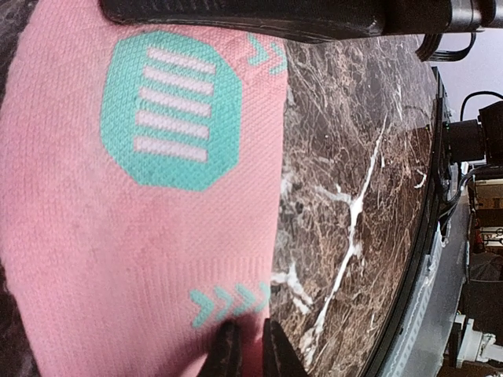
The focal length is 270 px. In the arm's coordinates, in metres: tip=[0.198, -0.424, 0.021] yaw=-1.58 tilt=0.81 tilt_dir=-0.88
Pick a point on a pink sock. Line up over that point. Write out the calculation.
Pink sock: pixel (140, 133)
Where the gripper would land: (251, 332)
Error right in the image: about -0.040 m
Error up in the image: about 0.070 m
Image right, in the arm's axes = (cos(yaw), sin(yaw)) = (cos(-1.58), sin(-1.58)) = (-0.009, -1.000)
Image up, in the arm's axes = (-sin(yaw), cos(yaw)) = (1.000, -0.009)
Move = error right * image right + error up * image up = -0.040 * (-0.009, -1.000) + 0.070 * (1.000, -0.009) = (0.070, 0.039) m
New position = tip + move = (0.198, -0.424) + (0.070, 0.039) = (0.268, -0.385) m
Distance to move = sqrt(0.070^2 + 0.039^2) = 0.080 m
Lined up to begin with (within 0.02 m)? 0.080 >= 0.02, so no
